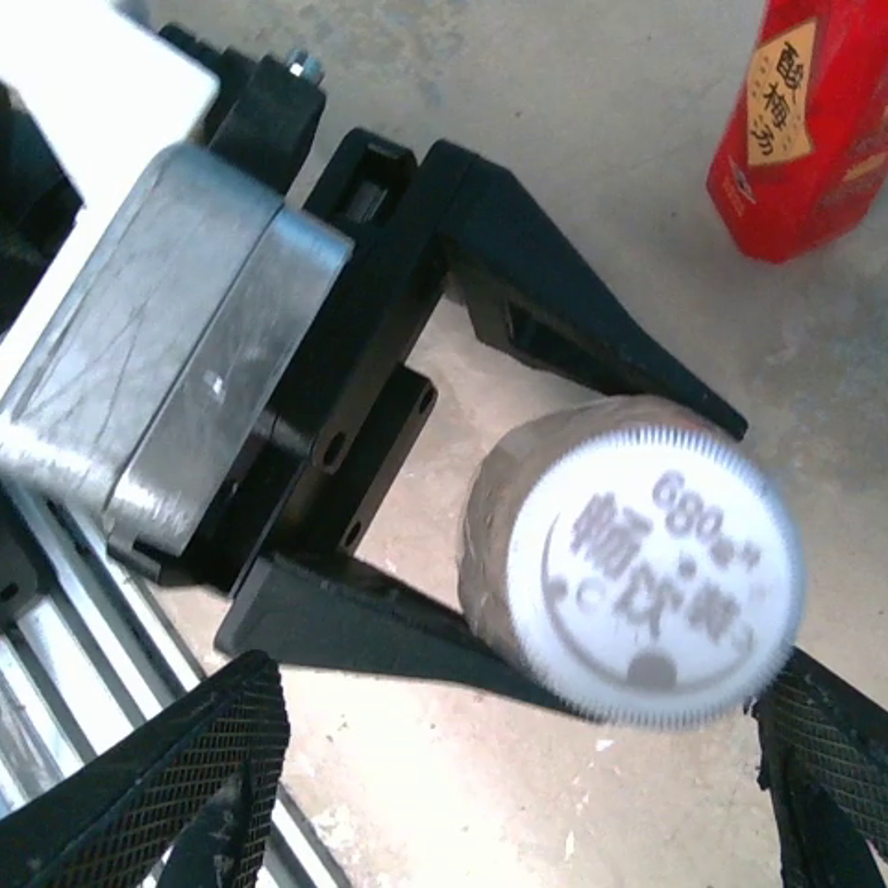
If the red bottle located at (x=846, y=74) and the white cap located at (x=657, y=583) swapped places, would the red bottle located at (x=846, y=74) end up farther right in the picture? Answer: No
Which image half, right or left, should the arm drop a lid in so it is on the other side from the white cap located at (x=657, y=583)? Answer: Left
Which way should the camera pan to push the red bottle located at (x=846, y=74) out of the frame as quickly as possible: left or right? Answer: Left
